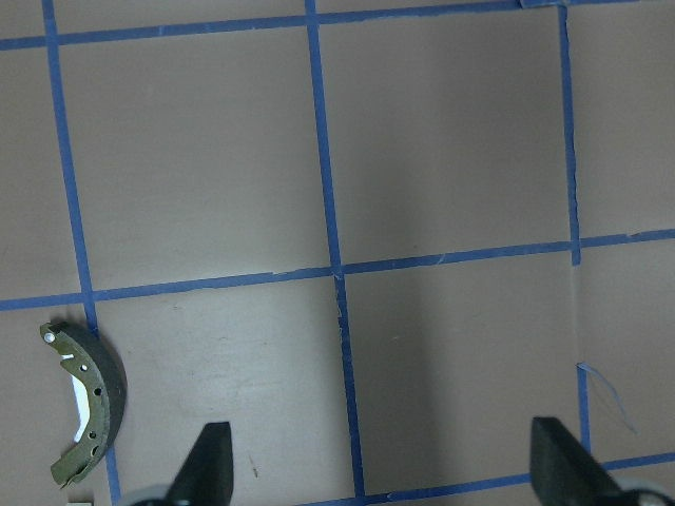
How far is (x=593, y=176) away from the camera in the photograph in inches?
19.28

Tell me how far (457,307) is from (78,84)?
41.7 centimetres

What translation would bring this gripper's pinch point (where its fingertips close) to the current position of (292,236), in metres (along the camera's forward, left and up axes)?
(0.314, 0.059, 0.075)

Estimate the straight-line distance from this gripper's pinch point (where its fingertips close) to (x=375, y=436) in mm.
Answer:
360

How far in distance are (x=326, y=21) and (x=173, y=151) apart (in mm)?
189

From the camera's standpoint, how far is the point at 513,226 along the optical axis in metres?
0.488

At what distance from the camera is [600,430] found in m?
0.512

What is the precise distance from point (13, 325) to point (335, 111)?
369 mm

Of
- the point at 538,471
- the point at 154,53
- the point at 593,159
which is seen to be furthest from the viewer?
the point at 593,159

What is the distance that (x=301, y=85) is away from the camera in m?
0.464

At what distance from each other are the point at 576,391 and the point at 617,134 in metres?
0.265

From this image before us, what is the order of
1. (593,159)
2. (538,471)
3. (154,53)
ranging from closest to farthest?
1. (538,471)
2. (154,53)
3. (593,159)

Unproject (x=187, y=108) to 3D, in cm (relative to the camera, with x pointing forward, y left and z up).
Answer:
(45.9, 14.4, 13.8)

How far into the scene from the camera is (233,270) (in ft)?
1.553

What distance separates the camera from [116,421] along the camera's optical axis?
467mm

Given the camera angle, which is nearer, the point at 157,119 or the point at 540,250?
the point at 157,119

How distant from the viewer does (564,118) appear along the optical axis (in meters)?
0.483

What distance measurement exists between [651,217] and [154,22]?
521 millimetres

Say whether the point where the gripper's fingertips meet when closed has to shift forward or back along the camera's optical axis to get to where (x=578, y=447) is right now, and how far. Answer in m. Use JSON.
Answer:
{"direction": "back", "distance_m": 0.036}

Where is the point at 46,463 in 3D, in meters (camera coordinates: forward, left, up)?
(0.476, 0.287, -0.204)

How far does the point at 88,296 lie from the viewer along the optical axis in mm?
467

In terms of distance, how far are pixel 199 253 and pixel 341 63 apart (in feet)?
0.741

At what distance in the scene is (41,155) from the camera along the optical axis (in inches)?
17.85

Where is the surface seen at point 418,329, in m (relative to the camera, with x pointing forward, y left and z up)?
(0.490, -0.078, -0.075)

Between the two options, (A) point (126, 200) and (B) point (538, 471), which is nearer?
(B) point (538, 471)

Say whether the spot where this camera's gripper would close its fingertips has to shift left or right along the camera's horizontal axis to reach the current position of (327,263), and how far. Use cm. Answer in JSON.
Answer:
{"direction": "left", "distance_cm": 2.5}

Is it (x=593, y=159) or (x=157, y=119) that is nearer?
(x=157, y=119)
